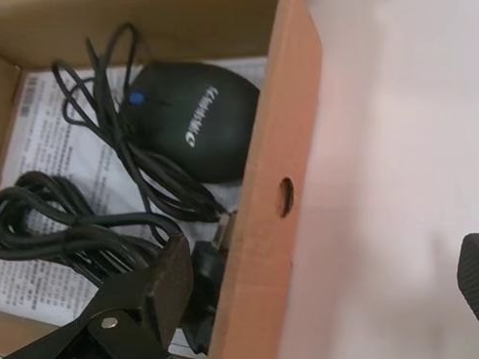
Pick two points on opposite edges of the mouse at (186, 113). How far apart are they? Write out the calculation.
True span ≈ 5.1 cm
Edges: (177, 164), (197, 62)
Span in the image = √((197 − 177)² + (164 − 62)²) = 104 px
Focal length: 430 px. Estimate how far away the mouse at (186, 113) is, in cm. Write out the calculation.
Depth = focal length × true span / span in the image = 430 × 5.1 / 104 = 21.1 cm
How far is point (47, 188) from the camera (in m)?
0.256
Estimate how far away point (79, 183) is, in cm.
25.9
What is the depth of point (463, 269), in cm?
14.4
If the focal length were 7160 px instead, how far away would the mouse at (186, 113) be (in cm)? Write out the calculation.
Depth = focal length × true span / span in the image = 7160 × 5.1 / 104 = 351.1 cm
